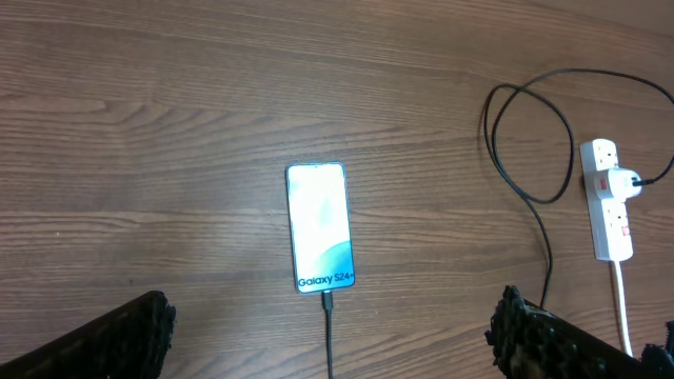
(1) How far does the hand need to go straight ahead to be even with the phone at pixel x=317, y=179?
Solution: 32.5 cm
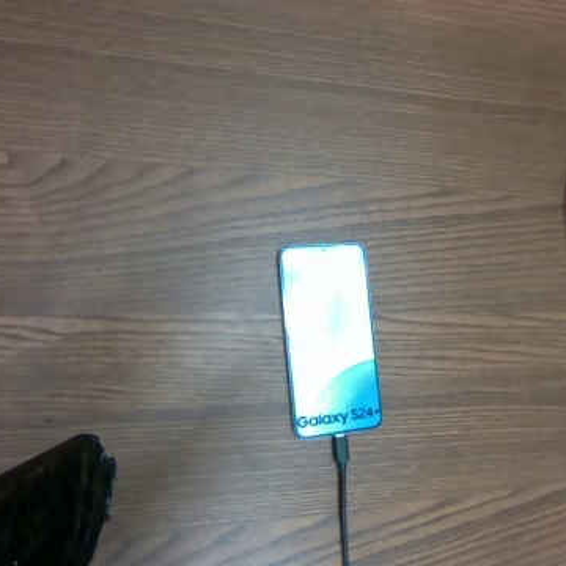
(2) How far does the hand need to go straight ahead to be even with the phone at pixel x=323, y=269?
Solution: 32.3 cm
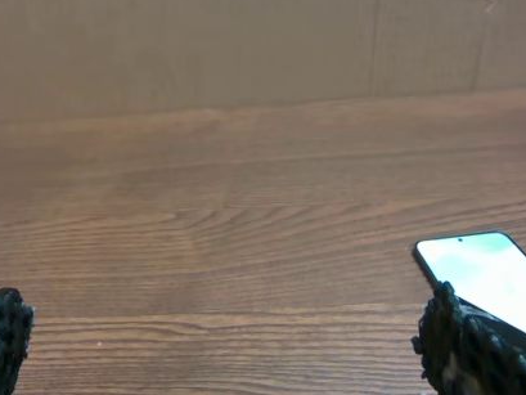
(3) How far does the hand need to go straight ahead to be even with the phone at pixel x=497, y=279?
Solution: 15.7 cm
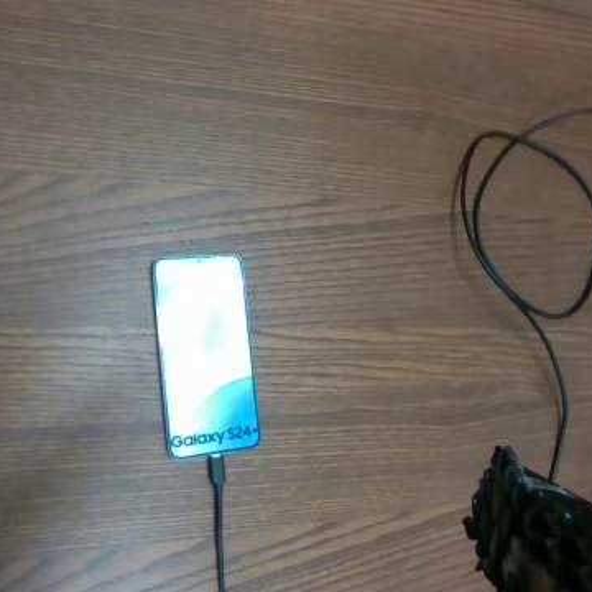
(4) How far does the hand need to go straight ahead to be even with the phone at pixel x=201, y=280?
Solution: 32.5 cm
